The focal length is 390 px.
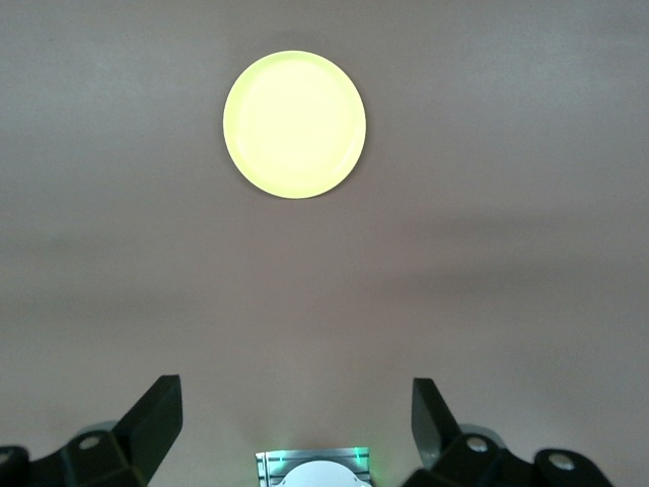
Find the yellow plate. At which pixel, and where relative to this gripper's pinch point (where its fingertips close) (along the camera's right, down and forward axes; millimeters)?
[295, 124], offset (-31, -220, 358)

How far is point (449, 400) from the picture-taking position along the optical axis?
0.652m

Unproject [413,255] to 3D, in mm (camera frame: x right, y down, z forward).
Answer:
(127, 15, 580)

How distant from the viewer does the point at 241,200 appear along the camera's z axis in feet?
1.809

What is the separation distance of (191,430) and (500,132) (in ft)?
2.198

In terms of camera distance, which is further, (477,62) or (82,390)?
(82,390)

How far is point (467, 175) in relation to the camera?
549mm

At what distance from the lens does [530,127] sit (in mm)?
533

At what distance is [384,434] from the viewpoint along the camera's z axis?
26.28 inches

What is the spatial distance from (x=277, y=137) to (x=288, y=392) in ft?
1.315

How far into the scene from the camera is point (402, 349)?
24.51 inches

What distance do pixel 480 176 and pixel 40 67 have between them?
0.599m

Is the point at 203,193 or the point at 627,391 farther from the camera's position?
the point at 627,391

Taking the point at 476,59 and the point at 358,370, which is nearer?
the point at 476,59

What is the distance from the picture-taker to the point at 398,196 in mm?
555

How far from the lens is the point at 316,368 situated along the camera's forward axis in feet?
2.062

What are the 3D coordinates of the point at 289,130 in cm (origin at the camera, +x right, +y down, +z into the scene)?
(-5.0, -15.3, 52.3)

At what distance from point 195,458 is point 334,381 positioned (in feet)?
0.924
